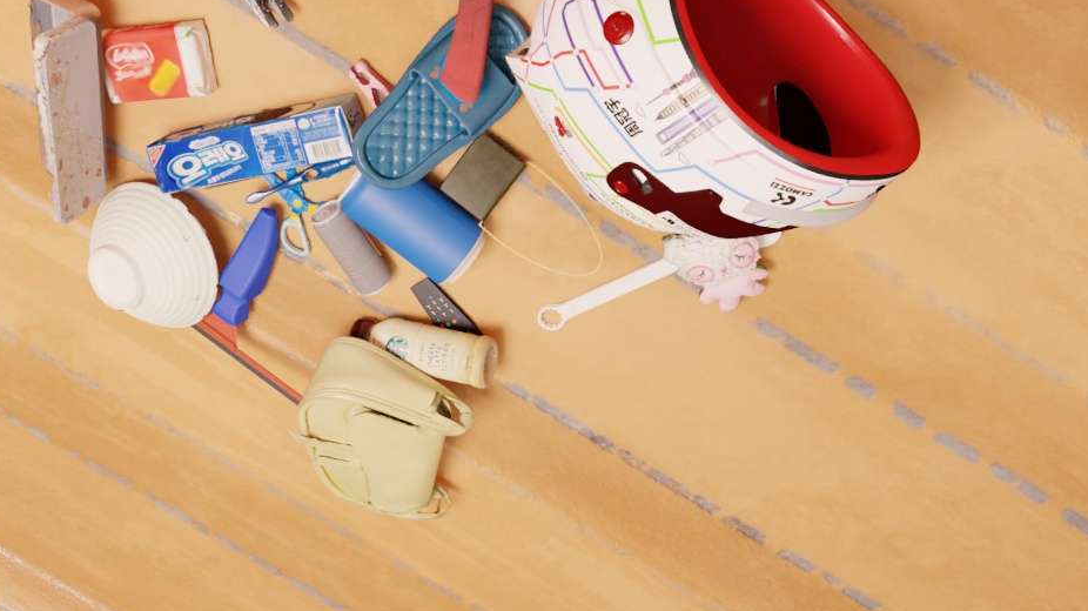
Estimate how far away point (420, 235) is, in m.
1.071
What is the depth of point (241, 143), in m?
1.089
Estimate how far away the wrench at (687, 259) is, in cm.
112.0
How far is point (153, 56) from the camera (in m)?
1.098
